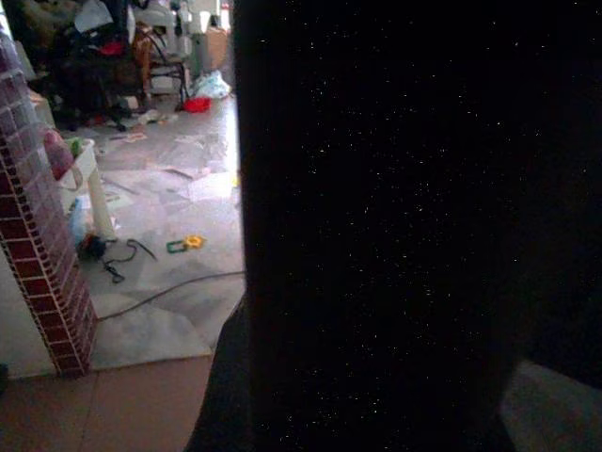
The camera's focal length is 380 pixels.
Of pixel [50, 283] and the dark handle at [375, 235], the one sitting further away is pixel [50, 283].
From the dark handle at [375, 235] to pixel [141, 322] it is 121.6 centimetres.
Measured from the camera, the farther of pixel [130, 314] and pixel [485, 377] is pixel [130, 314].
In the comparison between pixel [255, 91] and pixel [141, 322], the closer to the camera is pixel [255, 91].
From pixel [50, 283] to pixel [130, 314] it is 35.5 centimetres.
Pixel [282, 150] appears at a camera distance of 6.5 centimetres.
